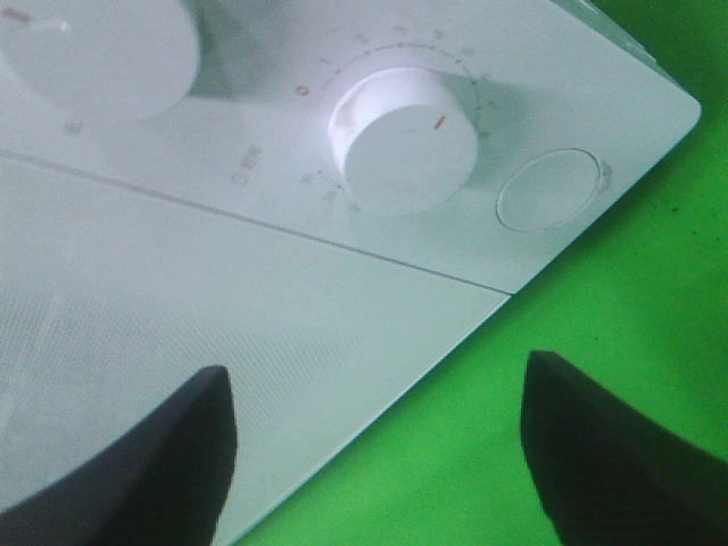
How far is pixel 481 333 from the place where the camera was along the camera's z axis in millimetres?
250

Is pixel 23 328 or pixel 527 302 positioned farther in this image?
pixel 527 302

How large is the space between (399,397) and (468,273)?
0.277 ft

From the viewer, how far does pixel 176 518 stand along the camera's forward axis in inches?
3.84

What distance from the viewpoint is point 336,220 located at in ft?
0.560

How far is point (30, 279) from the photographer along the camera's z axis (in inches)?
6.49

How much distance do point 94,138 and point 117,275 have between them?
0.050m

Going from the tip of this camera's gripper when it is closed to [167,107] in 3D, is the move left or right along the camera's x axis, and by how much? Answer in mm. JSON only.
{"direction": "left", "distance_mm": 42}

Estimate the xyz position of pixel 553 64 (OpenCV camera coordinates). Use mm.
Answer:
(49, -49, 149)

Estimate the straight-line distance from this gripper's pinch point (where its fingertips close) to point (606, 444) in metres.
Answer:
0.049

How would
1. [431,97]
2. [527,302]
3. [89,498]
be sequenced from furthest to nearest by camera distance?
[527,302]
[431,97]
[89,498]

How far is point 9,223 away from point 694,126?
0.692 ft

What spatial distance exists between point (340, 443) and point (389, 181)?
17.6 cm

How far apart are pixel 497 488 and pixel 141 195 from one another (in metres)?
0.167

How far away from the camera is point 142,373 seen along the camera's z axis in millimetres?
207

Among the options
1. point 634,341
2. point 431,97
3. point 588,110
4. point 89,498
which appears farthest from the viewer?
point 634,341

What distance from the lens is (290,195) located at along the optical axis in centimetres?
16.0

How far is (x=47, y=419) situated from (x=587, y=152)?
0.211 metres

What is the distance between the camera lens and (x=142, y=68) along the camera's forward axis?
11.2cm

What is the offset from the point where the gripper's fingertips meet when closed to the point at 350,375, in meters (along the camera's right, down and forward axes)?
(-0.006, 0.020, 0.118)

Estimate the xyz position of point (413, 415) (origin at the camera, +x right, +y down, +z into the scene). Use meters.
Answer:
(0.024, 0.078, 0.273)

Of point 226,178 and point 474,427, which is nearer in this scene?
point 226,178

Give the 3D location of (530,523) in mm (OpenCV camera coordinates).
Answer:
(60, 97, 206)

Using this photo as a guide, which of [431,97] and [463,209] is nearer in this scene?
[431,97]

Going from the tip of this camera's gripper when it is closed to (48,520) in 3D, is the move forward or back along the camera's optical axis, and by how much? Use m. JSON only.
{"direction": "back", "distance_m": 0.057}

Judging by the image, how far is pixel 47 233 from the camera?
154 millimetres

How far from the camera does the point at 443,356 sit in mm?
243
